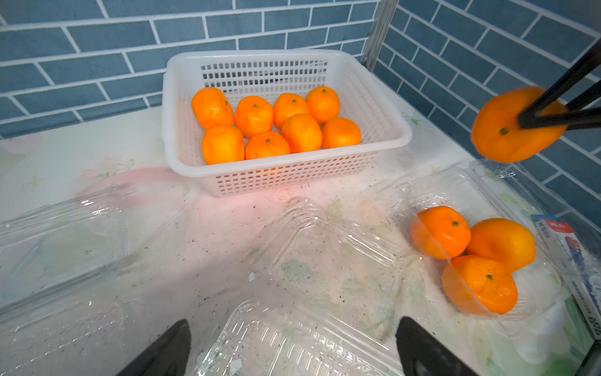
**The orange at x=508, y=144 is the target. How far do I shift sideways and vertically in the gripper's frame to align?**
You'd move 9.3 inches to the right and 1.4 inches up.

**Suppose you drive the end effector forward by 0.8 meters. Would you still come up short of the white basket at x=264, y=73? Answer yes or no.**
no

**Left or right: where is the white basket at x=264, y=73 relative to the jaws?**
Hmm, left.

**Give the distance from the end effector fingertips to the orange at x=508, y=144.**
About 11.6 inches straight-line.

